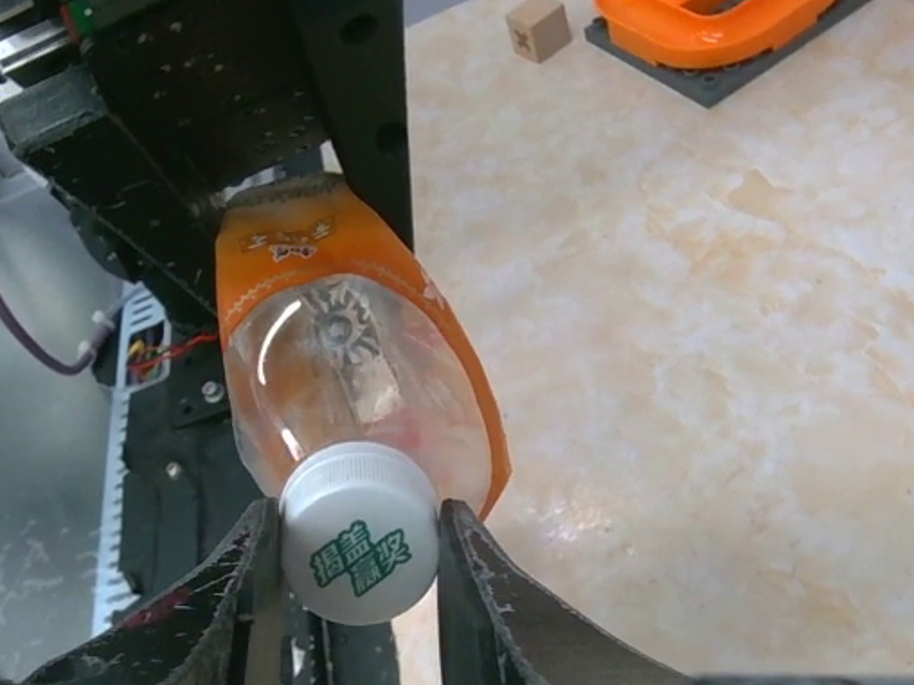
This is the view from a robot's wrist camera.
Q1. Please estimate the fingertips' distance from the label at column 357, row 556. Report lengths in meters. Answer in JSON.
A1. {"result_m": 0.014}

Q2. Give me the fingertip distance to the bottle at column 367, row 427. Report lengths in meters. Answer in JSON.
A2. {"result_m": 0.020}

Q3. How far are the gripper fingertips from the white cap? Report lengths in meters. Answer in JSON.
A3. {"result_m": 0.017}

